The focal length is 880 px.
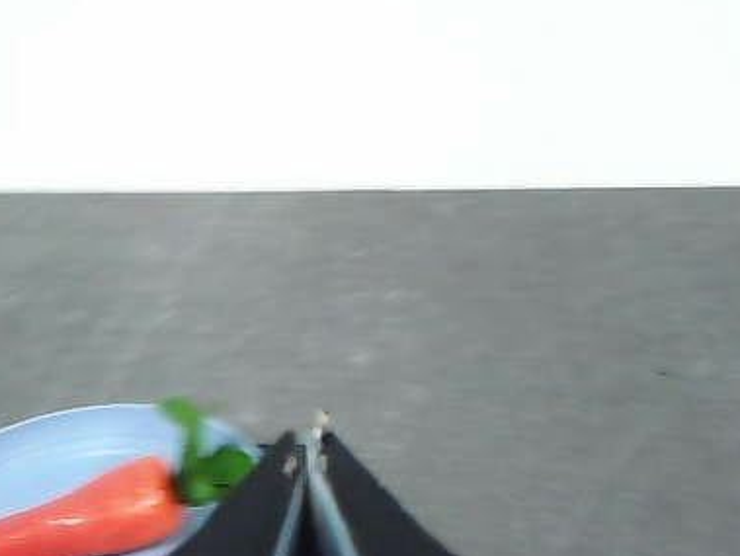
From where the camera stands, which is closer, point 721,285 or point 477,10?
point 721,285

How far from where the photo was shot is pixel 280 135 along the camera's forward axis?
2.579 ft

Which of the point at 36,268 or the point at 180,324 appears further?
the point at 36,268

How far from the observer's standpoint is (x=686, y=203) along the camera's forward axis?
756 millimetres

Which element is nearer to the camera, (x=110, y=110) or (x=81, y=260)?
(x=81, y=260)

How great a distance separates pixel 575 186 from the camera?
2.605ft

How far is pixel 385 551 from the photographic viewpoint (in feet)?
0.300

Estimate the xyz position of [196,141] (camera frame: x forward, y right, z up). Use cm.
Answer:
(79.3, -15.8, 12.5)

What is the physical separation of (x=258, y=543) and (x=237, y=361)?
482mm

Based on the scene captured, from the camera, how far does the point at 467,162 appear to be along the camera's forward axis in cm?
78.9

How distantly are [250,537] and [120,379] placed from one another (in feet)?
1.594

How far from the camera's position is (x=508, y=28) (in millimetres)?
729

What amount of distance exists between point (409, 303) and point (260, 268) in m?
0.127

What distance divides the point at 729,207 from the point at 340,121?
1.081 feet

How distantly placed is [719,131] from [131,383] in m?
0.525

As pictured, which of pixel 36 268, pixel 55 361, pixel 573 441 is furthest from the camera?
pixel 36 268

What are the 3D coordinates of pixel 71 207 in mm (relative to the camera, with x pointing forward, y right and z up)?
(789, -273, 65)

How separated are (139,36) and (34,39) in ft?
0.312

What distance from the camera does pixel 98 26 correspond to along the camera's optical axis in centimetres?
74.7

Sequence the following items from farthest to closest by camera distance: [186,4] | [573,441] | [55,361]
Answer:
[186,4], [55,361], [573,441]

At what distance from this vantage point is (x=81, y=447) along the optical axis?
0.467m

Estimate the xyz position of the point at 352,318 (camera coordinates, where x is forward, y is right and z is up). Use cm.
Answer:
(61.1, -1.2, -2.9)

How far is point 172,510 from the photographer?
41.1 centimetres
